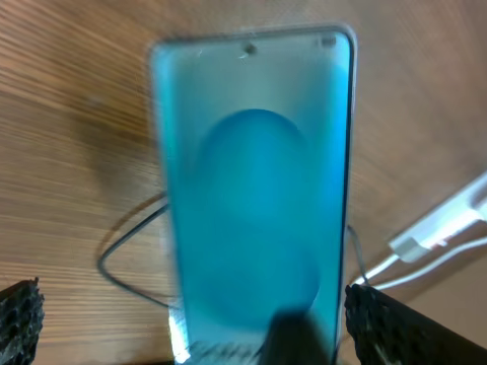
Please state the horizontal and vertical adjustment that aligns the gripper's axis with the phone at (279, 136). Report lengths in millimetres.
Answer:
Right by 29 mm, then up by 35 mm
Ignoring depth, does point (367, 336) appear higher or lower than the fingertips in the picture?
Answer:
Lower
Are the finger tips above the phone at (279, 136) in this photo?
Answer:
No
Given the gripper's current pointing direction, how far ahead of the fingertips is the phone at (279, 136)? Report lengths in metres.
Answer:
Approximately 0.044 m
